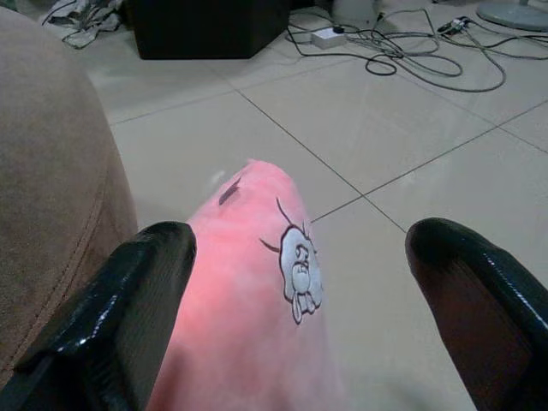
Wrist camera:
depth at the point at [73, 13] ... 1272 mm
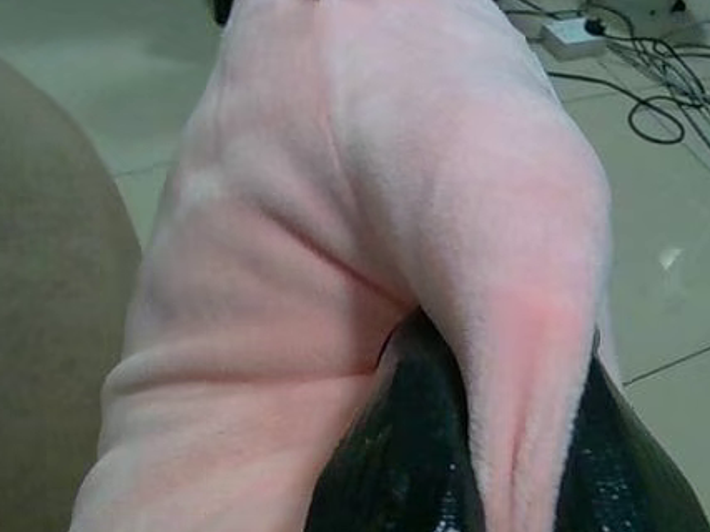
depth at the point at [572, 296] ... 68 mm
